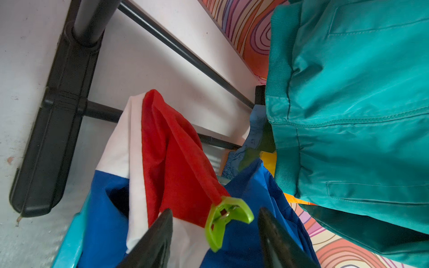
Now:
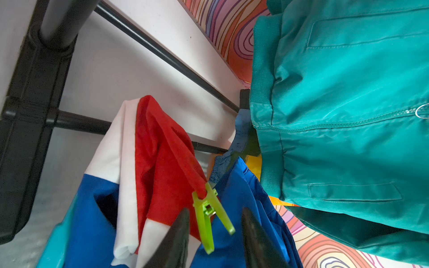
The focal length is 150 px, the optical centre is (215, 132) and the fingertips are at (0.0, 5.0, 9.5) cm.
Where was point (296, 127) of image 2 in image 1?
[314, 122]
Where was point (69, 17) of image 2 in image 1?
[97, 14]
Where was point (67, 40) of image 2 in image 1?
[95, 36]
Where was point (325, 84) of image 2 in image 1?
[348, 74]
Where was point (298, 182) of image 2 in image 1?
[315, 179]
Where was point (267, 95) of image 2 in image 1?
[284, 88]
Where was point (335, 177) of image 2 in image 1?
[357, 176]
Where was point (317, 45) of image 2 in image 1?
[340, 31]
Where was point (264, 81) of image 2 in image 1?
[281, 74]
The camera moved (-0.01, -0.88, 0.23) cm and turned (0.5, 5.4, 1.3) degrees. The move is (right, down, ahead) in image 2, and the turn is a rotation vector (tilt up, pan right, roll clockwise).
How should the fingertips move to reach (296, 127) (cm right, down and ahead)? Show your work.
Match in image 1: (314, 122)
Lens distortion: small
Corrected for the turn = (314, 122) rotated by (-0.5, -5.4, -1.3) degrees = (295, 122)
Disparity in y = 122 - 127 = -5 px, too small to triangulate
Depth: about 25.0 cm
Right of the camera = (x - centre x) * depth / focal length = (296 - 215) * 25.0 / 150 = 13.5 cm
Down from the camera = (y - centre y) * depth / focal length = (127 - 132) * 25.0 / 150 = -0.8 cm
Offset = (right, down, depth) - fingertips = (13.5, -0.8, 25.0) - (0.0, 5.0, 9.5) = (13.5, -5.8, 15.5) cm
Between the fingers? no
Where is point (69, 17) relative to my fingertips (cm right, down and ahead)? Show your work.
Match in image 1: (97, 14)
Lens distortion: small, but non-square pixels can throw off triangulation
Depth: about 12.4 cm
Right of the camera: about -12.1 cm
Down from the camera: about -8.9 cm
Offset = (right, down, depth) - fingertips = (-12.1, -8.9, 12.4) - (0.0, 5.0, 9.5) = (-12.1, -13.9, 2.9) cm
Between the fingers? no
